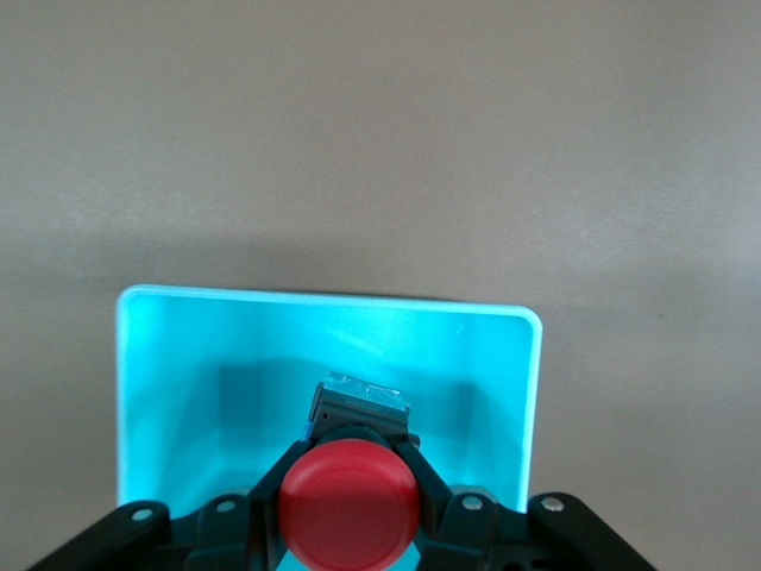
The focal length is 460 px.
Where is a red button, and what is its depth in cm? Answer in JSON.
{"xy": [350, 504], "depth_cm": 11.0}
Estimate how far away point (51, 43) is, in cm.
21.8
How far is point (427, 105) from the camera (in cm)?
21.7
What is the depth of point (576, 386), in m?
0.231
